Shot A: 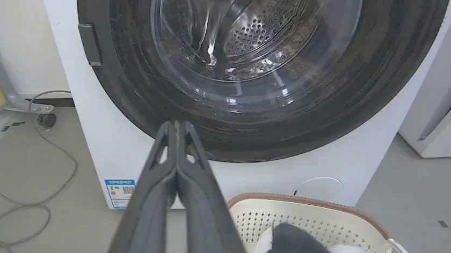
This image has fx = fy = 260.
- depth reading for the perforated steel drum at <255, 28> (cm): 44
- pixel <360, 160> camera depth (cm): 59
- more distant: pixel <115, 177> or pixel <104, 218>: pixel <104, 218>
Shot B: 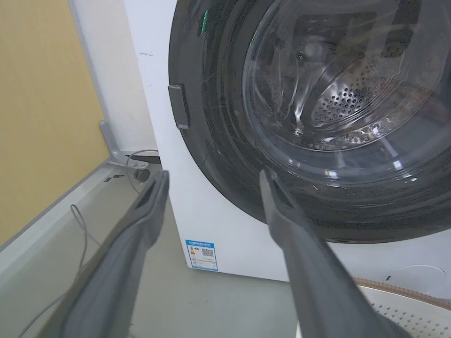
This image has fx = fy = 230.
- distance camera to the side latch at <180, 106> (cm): 31
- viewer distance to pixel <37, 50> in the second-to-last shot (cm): 86
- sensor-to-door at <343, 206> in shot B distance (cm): 36
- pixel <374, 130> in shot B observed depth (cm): 36
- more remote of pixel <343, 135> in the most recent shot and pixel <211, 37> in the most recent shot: pixel <343, 135> in the most recent shot
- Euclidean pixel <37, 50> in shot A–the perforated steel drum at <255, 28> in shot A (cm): 86
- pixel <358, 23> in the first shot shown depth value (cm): 41
